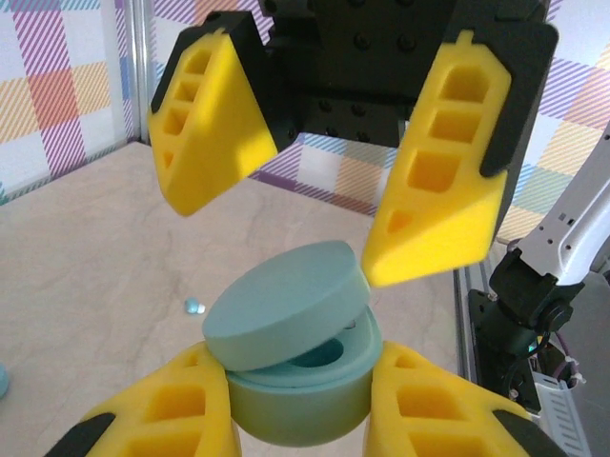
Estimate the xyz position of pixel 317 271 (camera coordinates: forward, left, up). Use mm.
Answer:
(87, -4, -10)

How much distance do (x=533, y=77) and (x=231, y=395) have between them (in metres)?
0.096

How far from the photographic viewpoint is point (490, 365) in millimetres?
478

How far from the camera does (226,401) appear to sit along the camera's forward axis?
0.066m

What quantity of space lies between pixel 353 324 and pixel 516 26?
0.081m

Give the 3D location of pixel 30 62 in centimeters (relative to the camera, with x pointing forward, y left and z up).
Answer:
(58.1, 42.1, 26.3)

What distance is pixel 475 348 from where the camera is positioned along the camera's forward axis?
50.3 centimetres

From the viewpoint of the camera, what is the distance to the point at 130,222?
0.598m

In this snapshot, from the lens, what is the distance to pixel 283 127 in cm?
17.6

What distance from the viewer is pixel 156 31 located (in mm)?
768

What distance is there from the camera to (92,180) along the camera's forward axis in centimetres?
67.8

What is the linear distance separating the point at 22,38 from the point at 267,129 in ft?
2.017

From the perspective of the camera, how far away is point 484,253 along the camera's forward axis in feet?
0.324

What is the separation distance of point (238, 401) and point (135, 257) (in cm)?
51.2

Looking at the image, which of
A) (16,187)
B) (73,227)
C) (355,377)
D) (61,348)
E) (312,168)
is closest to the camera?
(355,377)

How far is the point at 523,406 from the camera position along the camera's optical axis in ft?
1.426

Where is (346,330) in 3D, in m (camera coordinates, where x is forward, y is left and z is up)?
(0.084, -0.011, -0.023)

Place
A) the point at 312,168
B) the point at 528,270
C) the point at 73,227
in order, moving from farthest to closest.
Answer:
1. the point at 312,168
2. the point at 73,227
3. the point at 528,270

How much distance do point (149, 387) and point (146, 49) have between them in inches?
34.02

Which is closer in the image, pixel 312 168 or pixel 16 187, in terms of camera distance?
pixel 16 187

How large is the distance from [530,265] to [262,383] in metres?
0.452

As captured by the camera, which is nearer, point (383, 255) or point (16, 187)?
point (383, 255)

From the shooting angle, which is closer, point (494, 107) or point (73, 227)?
point (494, 107)
